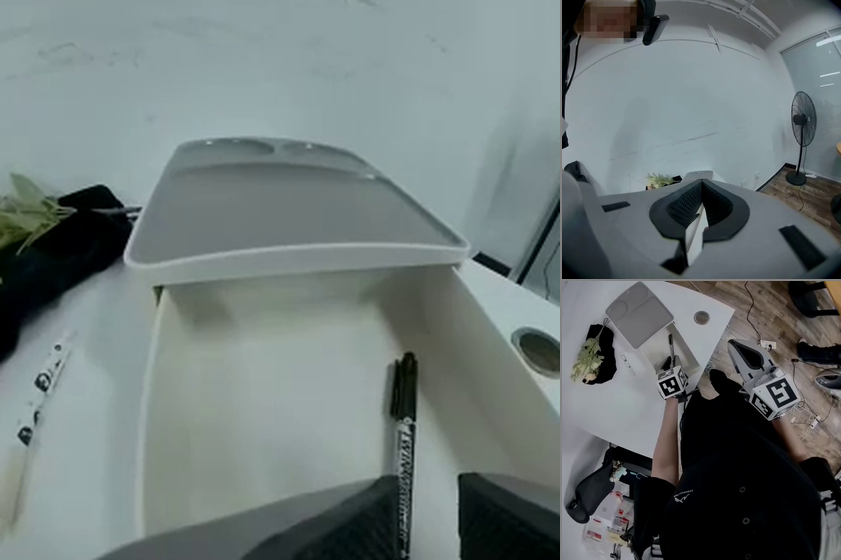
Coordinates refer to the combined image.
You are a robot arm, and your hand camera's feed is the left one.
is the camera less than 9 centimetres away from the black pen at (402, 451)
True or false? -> False.
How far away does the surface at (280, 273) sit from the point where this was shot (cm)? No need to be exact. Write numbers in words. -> Sixteen centimetres.
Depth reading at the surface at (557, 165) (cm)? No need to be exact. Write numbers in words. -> One hundred twenty-nine centimetres.
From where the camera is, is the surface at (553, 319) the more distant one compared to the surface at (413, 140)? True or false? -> False.
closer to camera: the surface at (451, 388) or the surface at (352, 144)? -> The surface at (451, 388).
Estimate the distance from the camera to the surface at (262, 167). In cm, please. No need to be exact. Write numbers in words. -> Twenty-eight centimetres.
